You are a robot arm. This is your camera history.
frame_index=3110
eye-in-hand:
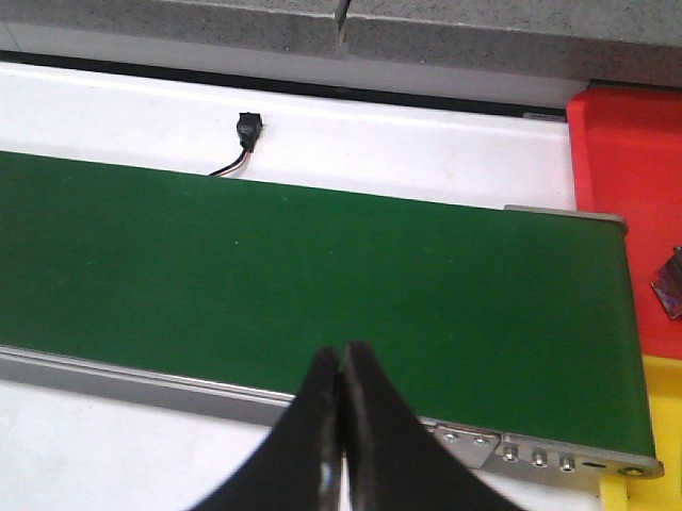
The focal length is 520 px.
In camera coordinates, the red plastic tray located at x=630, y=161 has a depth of 46.5 cm.
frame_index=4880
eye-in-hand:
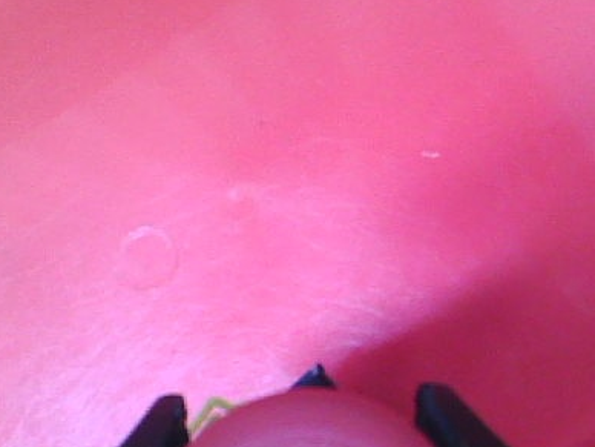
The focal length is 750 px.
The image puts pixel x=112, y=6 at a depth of 19.9 cm.
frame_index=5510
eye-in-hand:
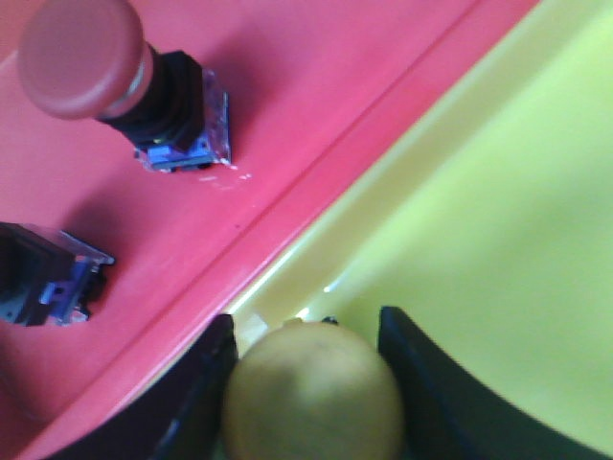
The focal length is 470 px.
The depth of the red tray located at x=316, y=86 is 19.4 cm.
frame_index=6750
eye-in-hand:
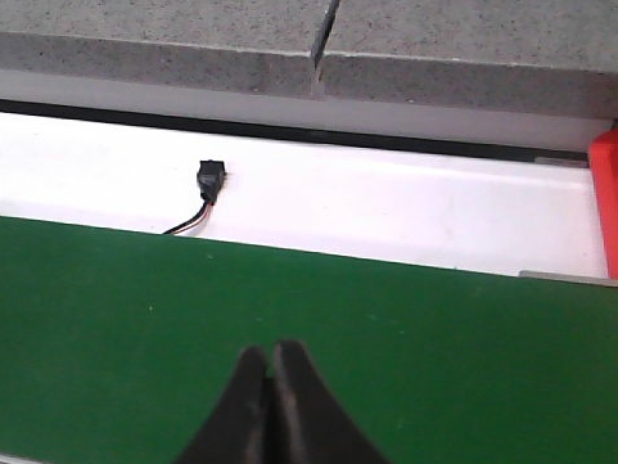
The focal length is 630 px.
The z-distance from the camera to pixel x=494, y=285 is 35.7 cm.
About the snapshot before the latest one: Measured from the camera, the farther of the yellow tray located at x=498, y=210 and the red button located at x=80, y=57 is the yellow tray.
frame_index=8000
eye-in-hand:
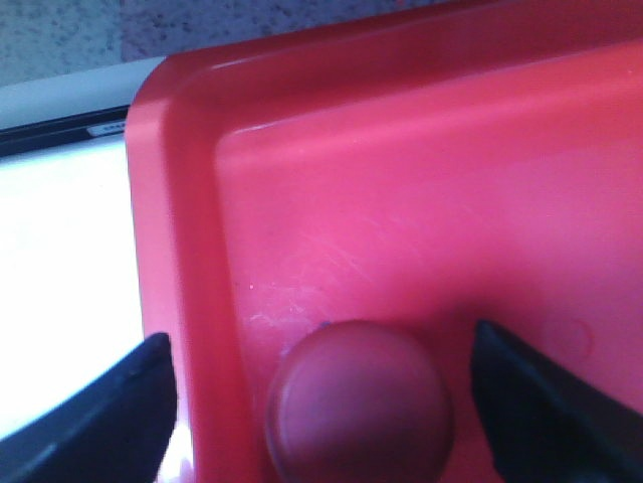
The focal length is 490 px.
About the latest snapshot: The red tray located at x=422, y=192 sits 18.9 cm from the camera.
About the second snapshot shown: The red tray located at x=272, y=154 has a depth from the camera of 18.4 cm.
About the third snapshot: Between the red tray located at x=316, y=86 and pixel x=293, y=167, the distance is 3.5 cm.
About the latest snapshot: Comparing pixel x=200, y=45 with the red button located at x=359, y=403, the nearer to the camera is the red button located at x=359, y=403.
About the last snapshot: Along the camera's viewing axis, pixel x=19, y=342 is 18.7 cm out.
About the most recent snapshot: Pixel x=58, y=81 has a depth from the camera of 17.4 cm.
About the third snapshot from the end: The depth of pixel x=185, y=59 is 16.7 cm.
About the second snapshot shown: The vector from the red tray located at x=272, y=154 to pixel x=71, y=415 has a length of 7.9 cm.
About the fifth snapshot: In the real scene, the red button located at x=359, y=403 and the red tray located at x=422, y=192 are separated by 10.9 cm, point to point.
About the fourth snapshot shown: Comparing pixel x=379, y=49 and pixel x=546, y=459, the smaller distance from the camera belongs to pixel x=546, y=459.
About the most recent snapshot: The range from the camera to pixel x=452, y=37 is 18.0 cm.
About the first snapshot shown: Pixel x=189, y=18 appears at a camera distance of 48.1 cm.
